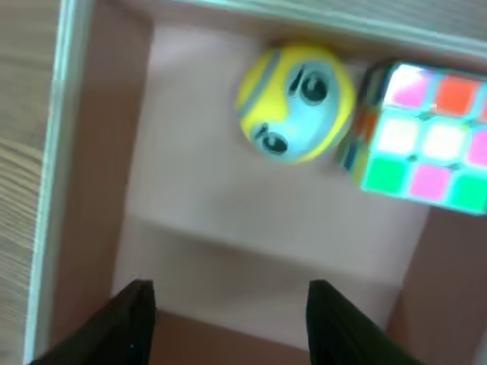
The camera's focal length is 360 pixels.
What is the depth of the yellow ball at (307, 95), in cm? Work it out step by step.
Actual size ≈ 5.2 cm
Edges: (243, 128), (347, 76)
Apparent size = √((347 − 243)² + (128 − 76)²) = 116 px
Distance = focal length × actual size / apparent size = 360 × 5.2 / 116 = 16.1 cm
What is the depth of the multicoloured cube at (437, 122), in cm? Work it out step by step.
Actual size ≈ 5.7 cm
Edges: (420, 201), (449, 70)
Apparent size = √((449 − 420)² + (201 − 70)²) = 134 px
Distance = focal length × actual size / apparent size = 360 × 5.7 / 134 = 15.3 cm
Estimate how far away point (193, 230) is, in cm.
23.4
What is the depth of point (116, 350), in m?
0.069
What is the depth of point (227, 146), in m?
0.221
